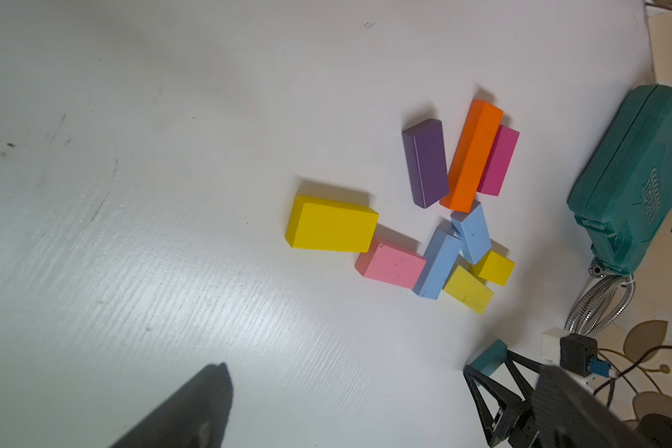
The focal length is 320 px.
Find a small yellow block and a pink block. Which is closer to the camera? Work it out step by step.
Small yellow block: pixel (329, 225), depth ≈ 20.9 cm
Pink block: pixel (392, 265), depth ≈ 25.6 cm
Compare the depths: 20.9 < 25.6
Closer: small yellow block
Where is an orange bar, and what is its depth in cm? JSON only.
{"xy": [483, 119], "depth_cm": 26.3}
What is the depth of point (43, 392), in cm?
16.2
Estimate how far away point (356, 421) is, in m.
0.32
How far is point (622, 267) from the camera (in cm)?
49.7
